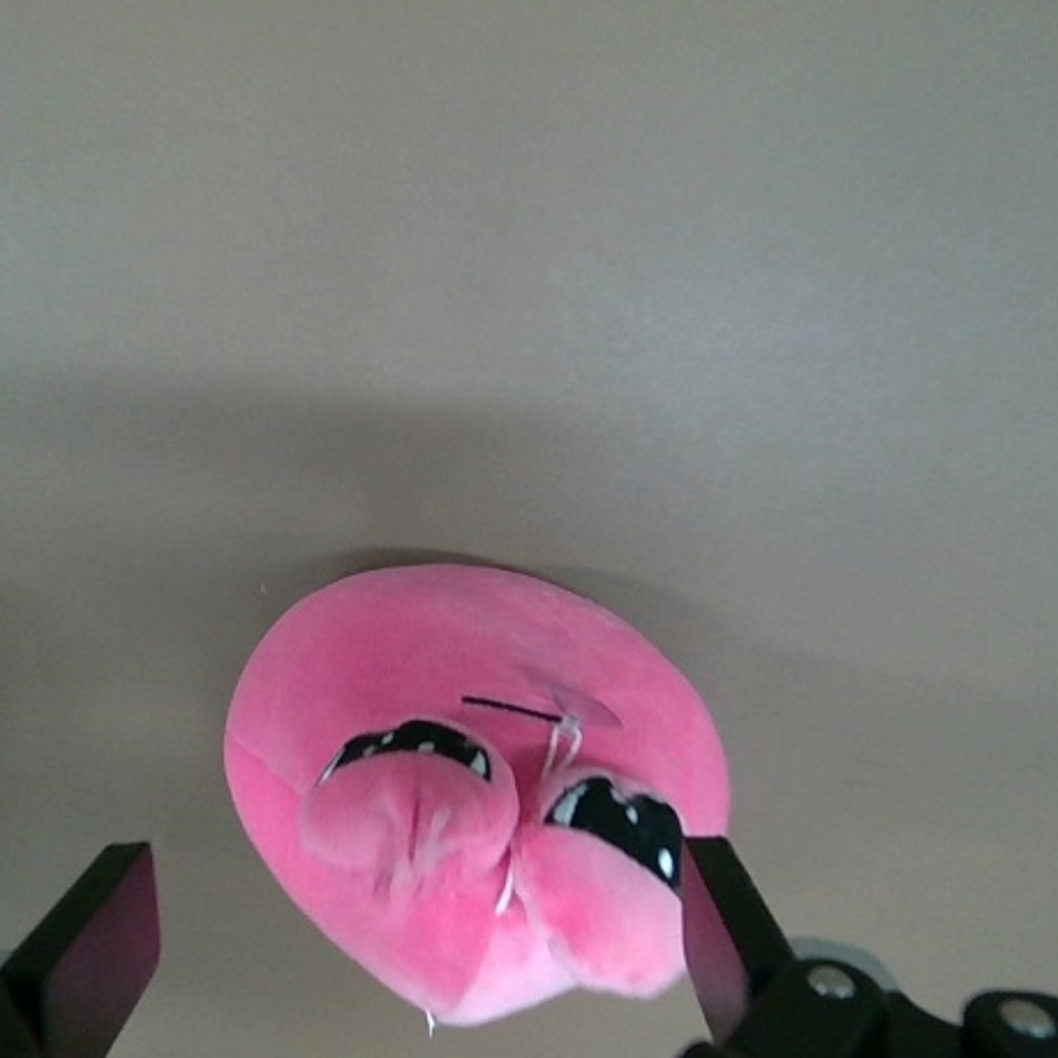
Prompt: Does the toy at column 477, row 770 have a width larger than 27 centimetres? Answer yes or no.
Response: No.

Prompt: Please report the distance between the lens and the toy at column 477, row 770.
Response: About 24.5 centimetres.

